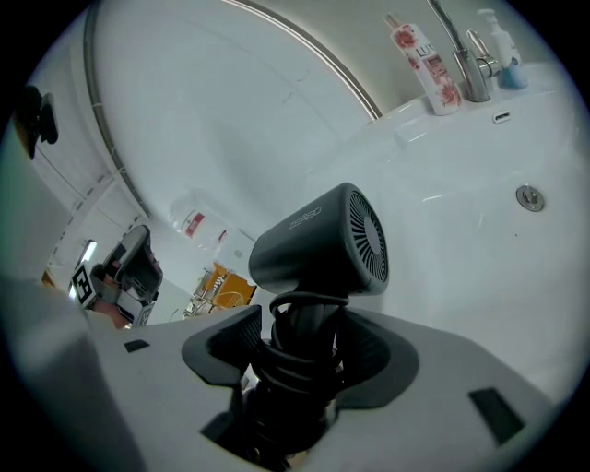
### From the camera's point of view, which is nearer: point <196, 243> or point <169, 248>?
It's point <196, 243>.

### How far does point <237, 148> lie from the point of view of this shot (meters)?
0.487 m from the camera.

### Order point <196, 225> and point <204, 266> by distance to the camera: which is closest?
point <196, 225>

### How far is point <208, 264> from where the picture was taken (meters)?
Somewhere near 3.304 m.

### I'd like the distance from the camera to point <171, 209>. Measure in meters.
The camera is 0.875 m from point <171, 209>.

